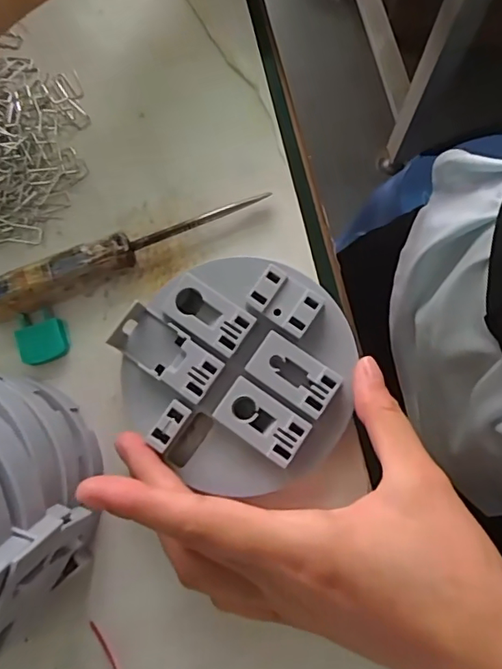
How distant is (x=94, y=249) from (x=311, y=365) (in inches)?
4.41

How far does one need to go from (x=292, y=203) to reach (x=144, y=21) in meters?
0.134

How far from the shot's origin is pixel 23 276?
239 mm

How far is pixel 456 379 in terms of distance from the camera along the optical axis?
1.108 ft

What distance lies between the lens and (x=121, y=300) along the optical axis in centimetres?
25.4

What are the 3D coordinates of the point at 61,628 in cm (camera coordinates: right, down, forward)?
(-8.1, 12.5, 23.3)

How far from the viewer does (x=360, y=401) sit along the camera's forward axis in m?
0.217

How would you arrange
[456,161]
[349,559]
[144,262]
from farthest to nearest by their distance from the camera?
[456,161] → [144,262] → [349,559]

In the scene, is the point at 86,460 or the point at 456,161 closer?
the point at 86,460

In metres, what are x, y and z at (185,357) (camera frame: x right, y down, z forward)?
(-0.028, 0.010, 0.228)

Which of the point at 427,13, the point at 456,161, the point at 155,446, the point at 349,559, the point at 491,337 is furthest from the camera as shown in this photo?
the point at 427,13

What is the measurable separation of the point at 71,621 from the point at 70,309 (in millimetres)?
137

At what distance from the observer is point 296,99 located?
1012mm

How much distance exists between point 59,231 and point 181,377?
102 mm

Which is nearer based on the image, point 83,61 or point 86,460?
point 86,460

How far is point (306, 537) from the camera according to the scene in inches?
7.02

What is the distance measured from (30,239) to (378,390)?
0.182 m

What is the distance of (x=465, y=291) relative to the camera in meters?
0.326

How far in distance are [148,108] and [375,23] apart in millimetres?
852

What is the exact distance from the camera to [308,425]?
21.8 cm

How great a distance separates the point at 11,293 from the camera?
0.238m

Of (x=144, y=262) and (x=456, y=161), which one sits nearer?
(x=144, y=262)

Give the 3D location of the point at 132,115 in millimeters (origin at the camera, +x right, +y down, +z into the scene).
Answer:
(-63, -116, 271)
